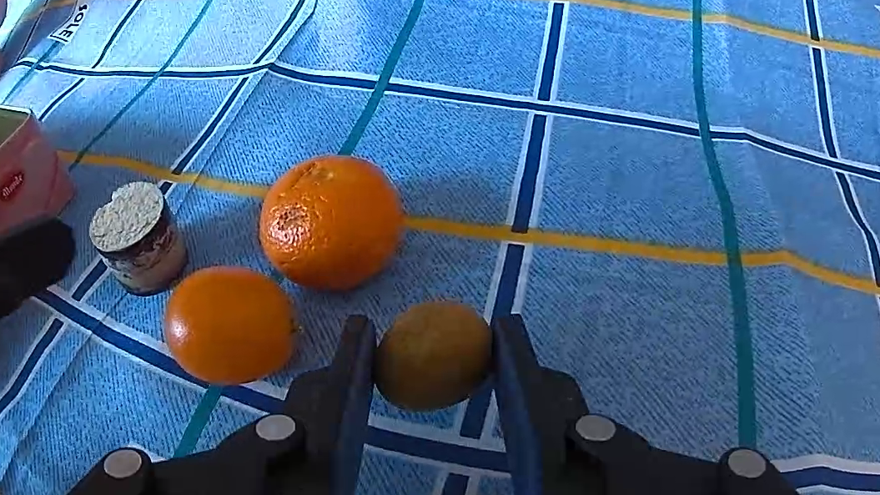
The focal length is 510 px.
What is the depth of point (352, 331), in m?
0.107
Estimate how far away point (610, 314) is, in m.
0.149
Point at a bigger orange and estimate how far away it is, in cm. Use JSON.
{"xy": [332, 222], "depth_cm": 14.8}
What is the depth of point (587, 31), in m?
0.252
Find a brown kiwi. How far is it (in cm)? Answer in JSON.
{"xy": [434, 364], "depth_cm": 10.7}
